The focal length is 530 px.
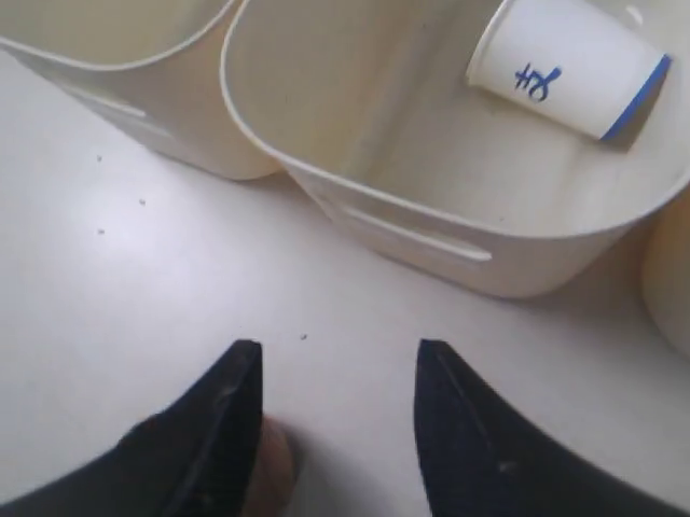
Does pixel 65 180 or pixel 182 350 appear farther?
pixel 65 180

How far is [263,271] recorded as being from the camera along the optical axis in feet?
1.099

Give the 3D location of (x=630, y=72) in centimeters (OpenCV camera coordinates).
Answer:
(14.0, -8.0, 26.2)

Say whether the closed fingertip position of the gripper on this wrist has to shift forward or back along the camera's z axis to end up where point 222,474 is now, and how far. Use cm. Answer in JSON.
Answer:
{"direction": "back", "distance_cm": 3.4}

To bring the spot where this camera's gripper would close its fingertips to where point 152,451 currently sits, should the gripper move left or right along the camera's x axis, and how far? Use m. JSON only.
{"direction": "left", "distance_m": 0.025}

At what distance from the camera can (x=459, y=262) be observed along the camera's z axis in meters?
0.241

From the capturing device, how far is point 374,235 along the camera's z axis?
269 millimetres

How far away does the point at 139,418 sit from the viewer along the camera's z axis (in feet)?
1.056

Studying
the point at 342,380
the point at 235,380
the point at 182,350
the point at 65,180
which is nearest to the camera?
the point at 235,380

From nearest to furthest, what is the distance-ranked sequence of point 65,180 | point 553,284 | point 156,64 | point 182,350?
point 156,64
point 553,284
point 182,350
point 65,180

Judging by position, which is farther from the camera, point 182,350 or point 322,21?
point 182,350

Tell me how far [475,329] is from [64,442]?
0.257 metres

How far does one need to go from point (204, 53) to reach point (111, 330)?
0.204 metres

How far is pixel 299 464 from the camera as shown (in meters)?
0.292

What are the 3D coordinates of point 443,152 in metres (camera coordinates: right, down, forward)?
(0.063, -0.052, 0.331)

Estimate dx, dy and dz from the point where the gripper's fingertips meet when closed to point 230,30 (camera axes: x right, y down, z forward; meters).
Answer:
(-0.045, -0.115, 0.096)

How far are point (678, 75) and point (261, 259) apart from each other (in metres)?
0.244

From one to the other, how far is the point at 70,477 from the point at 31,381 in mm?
333

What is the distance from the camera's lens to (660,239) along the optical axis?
9.49 inches

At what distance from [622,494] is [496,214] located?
255mm

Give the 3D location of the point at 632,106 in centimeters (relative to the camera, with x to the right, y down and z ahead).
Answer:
(14.5, -6.5, 26.8)

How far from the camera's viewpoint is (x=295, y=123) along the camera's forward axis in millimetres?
270

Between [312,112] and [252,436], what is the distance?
0.207m

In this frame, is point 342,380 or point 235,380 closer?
point 235,380

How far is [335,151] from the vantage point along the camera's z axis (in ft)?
1.068

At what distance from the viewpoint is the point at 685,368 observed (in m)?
0.265

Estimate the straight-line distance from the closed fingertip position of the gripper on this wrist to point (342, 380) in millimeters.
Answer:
188
